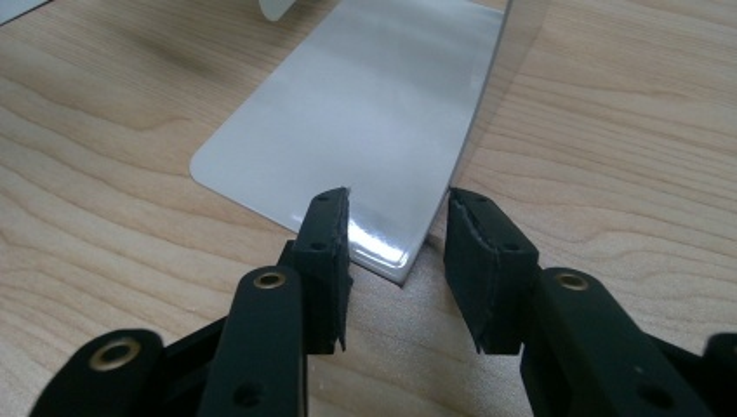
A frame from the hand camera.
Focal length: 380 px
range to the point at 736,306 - 10 cm.
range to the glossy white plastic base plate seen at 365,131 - 14 cm.
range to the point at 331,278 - 7 cm.
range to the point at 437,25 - 17 cm.
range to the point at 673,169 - 13 cm.
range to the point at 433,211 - 12 cm.
